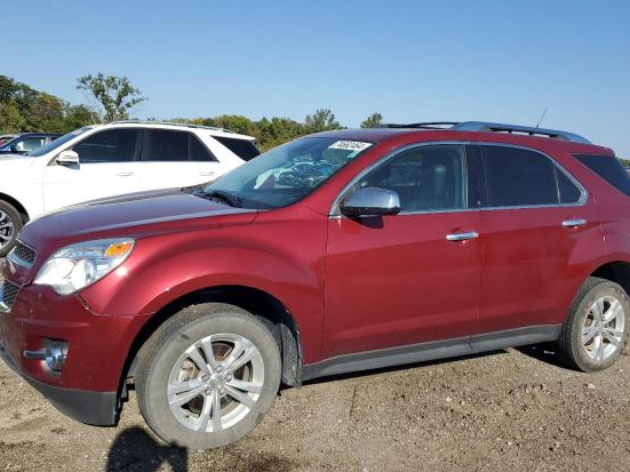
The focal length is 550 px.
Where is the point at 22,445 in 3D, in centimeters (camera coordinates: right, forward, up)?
(-154, 293, -110)

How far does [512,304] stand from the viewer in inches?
150

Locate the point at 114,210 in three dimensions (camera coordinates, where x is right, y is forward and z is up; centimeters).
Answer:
(-120, 331, 15)

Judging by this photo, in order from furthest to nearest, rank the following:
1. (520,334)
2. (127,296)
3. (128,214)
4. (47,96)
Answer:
1. (47,96)
2. (520,334)
3. (128,214)
4. (127,296)

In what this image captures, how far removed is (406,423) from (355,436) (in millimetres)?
378

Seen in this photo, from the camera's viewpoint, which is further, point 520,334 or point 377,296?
point 520,334

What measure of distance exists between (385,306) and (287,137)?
5195 cm

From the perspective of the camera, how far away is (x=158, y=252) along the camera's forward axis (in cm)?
277

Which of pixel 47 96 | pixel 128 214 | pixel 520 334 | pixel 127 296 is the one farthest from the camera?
pixel 47 96

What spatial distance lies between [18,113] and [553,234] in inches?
2656

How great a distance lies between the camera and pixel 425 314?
350cm

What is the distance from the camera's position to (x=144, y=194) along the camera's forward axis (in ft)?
13.1

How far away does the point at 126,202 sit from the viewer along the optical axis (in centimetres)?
360

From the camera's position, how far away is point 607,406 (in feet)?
12.5

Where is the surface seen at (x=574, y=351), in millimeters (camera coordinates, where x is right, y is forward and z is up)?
(1974, 4186, -877)

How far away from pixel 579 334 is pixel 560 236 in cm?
82

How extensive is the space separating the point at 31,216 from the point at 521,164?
5.99m

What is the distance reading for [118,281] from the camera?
2.68 metres

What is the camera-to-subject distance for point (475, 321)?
12.1ft

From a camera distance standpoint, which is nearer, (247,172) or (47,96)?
(247,172)

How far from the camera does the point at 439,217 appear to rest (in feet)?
11.6

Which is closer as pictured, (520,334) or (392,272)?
(392,272)

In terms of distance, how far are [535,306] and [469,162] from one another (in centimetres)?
114
